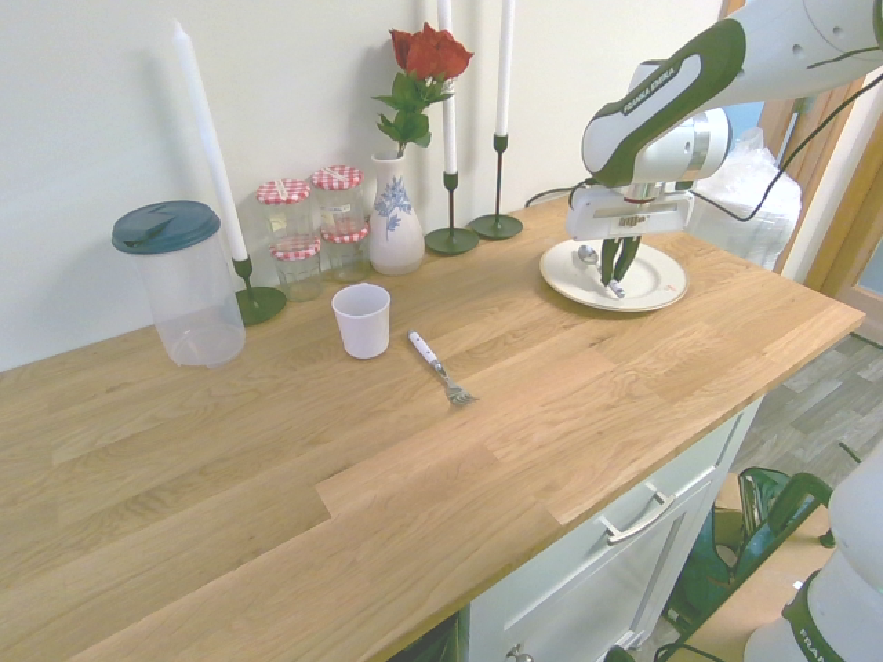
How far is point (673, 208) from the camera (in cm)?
83.4
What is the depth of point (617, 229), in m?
0.834
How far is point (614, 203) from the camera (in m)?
0.804
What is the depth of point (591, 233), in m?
0.829
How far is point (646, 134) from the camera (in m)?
0.579
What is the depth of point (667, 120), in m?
0.550
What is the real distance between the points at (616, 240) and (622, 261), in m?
0.046
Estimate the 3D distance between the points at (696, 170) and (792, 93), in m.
0.179
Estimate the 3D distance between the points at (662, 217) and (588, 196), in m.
0.137
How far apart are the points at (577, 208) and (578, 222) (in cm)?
2.3
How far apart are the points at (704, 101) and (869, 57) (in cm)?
12.5
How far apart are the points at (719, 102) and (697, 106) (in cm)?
2.0
